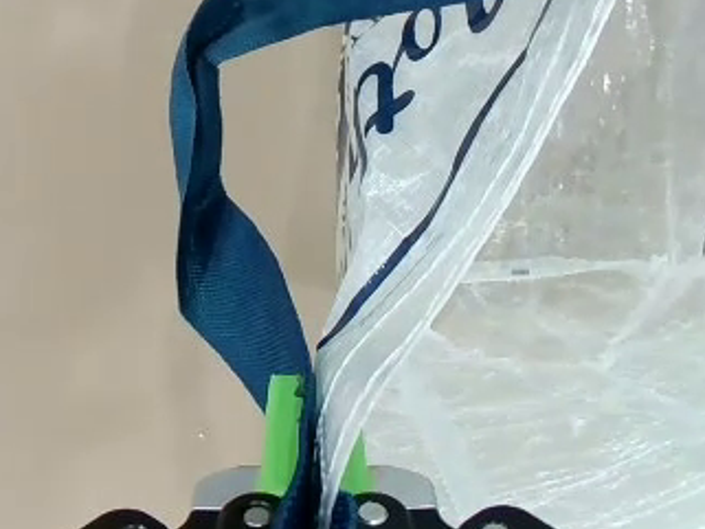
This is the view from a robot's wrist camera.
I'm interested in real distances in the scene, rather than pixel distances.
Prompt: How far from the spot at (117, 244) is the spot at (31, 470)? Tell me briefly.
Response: Just about 0.125 metres.

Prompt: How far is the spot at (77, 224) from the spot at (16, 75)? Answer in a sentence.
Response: My estimate is 0.073 metres.

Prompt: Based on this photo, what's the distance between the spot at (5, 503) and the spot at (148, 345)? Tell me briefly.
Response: Best guess: 0.115 metres.

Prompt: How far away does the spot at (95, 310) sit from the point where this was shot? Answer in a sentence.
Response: It's about 0.358 metres away.

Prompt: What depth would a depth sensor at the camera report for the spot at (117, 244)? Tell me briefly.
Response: 0.353 metres, roughly.

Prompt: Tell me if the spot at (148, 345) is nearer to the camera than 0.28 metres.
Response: no

